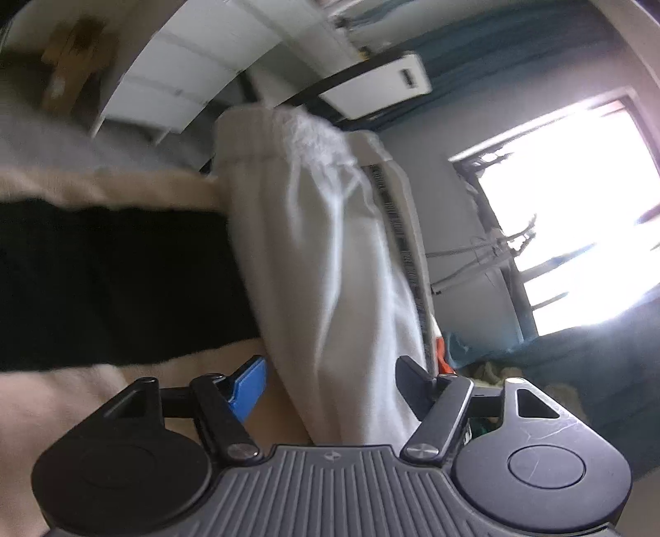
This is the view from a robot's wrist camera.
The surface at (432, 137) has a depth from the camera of 1.521 m.
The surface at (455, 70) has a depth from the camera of 1.288 m.
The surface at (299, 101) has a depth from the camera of 0.931 m.
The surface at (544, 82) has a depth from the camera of 1.166 m.
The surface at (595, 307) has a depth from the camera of 1.317 m.
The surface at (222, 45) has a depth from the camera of 0.683 m.
